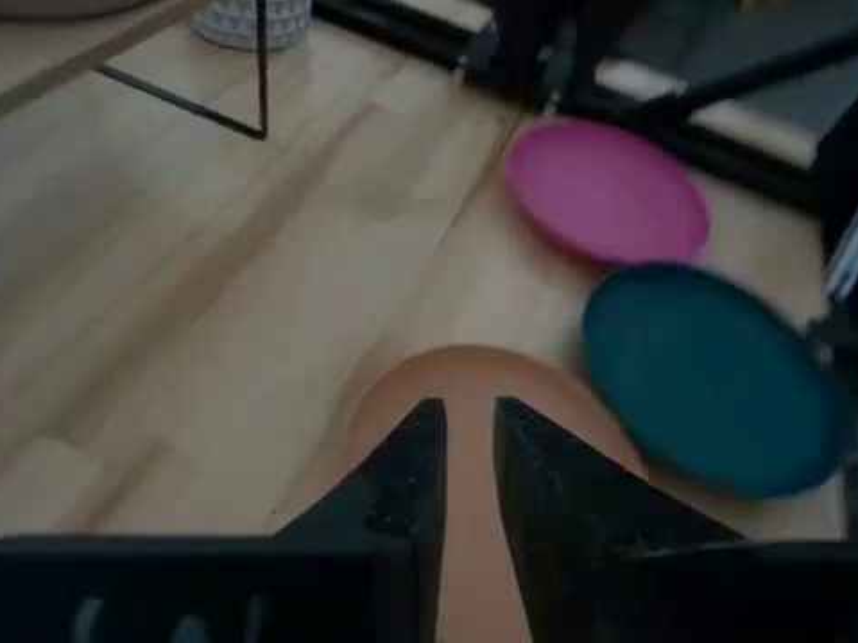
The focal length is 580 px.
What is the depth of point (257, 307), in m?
0.41
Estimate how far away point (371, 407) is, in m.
0.38
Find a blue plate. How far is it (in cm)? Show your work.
Location: (719, 391)
Edge pixels: (585, 317), (848, 448)
Apparent size = sqrt((848 - 585)**2 + (448 - 317)**2) = 294 px
Physical size ~ 20.5 cm
Depth = focal length * physical size / apparent size = 580 * 20.5 / 294 = 40.4 cm
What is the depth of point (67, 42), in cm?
30.4
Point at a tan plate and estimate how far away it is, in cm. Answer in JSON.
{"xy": [468, 375], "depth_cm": 41.0}
